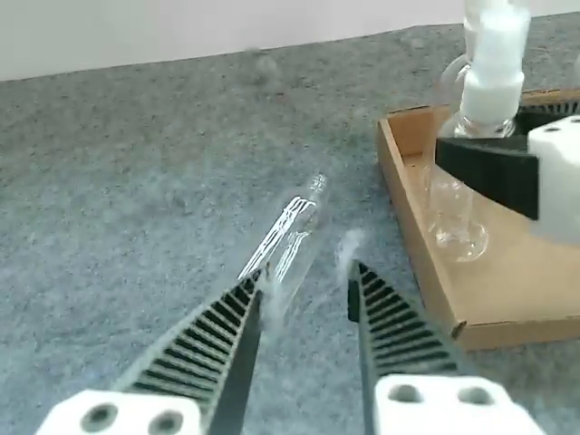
What's nearer the camera in this picture, the cardboard box at column 424, row 273 or the uncapped bottle at column 288, row 232?
cardboard box
The point at column 40, row 53 or the point at column 536, row 289: which one is farther away from the camera?
point at column 40, row 53
Depth estimate for the point at column 551, row 285, please. (in inches) Just the number.
9.4
Is it the point at column 323, row 384 or the point at column 500, row 238 that's closer to the camera?
point at column 323, row 384
Find the depth of the point at column 135, row 322. (in inches) Just the number.
10.0
From the camera, how far is the point at column 106, row 406? (in inches) Just the number.
3.0
